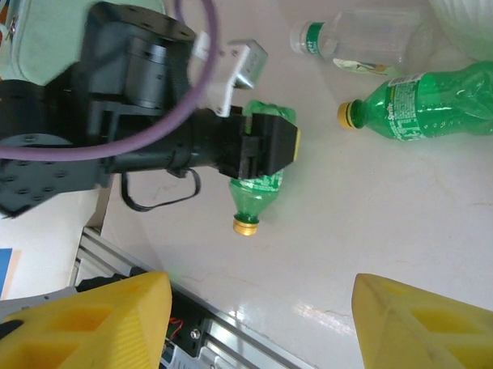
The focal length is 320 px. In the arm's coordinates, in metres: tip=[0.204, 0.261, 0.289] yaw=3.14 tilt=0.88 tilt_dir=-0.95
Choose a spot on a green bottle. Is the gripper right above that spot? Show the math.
Green bottle: pixel (472, 99)
Spot straight below the gripper: (420, 256)
Error right in the image ≈ 0.060 m
Error up in the image ≈ 0.125 m
Image right, in the arm's axes = (cos(yaw), sin(yaw)) = (cos(3.14), sin(3.14)) = (-1.000, 0.002)
Image up, in the arm's axes = (-sin(yaw), cos(yaw)) = (-0.002, -1.000)
Move = error right × image right + error up × image up = 0.060 × (-1.000, 0.002) + 0.125 × (-0.002, -1.000) = (-0.060, -0.125) m
Target = tip + move = (0.204, 0.261) + (-0.060, -0.125) = (0.144, 0.136) m
Distance to move = √((-0.060)² + (-0.125)²) = 0.139 m
Lined up (within 0.02 m)? 0.139 ≥ 0.02, so no
